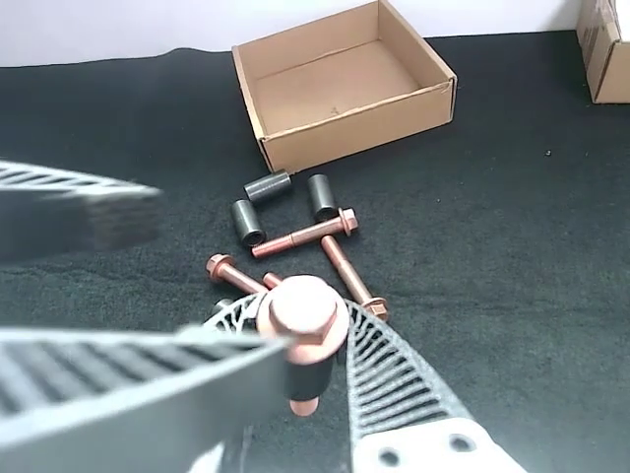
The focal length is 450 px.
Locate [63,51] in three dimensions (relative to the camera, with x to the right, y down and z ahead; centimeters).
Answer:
(-29.6, -21.4, 54.0)

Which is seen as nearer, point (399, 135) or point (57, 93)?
point (399, 135)

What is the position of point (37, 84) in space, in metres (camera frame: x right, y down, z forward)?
(-0.345, -0.184, 0.569)

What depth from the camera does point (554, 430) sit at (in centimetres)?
21.6

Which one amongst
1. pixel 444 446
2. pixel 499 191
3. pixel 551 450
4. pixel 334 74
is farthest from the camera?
pixel 334 74

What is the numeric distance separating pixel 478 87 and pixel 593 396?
0.881 ft

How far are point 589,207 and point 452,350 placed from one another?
134mm

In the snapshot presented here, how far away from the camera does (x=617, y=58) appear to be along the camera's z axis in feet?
1.025

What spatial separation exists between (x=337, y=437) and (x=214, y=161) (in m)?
0.255

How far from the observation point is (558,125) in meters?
0.341

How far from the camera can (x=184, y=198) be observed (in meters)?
0.378

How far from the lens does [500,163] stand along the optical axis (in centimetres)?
33.2

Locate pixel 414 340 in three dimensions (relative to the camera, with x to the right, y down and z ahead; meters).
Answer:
(0.062, 0.065, 0.262)

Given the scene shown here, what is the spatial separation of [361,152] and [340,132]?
0.039m

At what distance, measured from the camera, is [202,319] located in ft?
1.016

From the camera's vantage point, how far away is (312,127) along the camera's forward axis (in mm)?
330

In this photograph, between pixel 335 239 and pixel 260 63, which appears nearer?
pixel 335 239

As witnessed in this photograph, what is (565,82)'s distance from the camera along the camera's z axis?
369 millimetres

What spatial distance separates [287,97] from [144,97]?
17.2 centimetres

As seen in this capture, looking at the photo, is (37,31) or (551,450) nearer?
(551,450)

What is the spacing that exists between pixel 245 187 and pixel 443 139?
0.163 meters

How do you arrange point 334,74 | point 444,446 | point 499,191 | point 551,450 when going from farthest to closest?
point 334,74 > point 499,191 > point 551,450 > point 444,446

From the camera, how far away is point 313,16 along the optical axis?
45.1 cm
